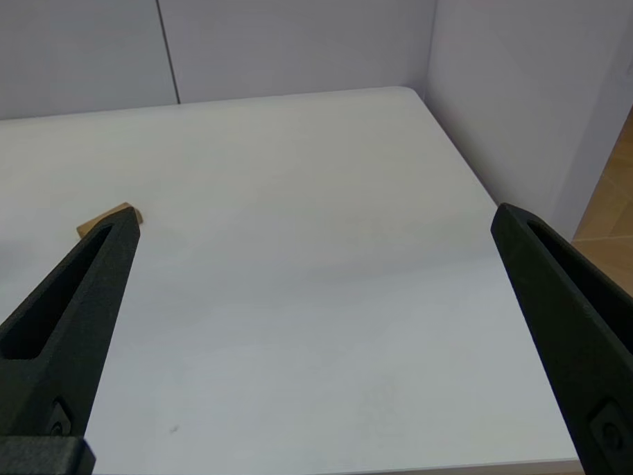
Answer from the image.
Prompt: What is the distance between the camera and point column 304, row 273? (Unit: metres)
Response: 0.383

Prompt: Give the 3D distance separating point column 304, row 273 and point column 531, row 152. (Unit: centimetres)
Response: 22.4

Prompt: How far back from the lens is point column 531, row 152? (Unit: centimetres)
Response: 40.8

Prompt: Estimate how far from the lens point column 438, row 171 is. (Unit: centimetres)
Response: 50.9

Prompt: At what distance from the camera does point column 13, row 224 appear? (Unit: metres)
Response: 0.445

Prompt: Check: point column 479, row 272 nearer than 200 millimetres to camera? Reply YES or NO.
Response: NO.

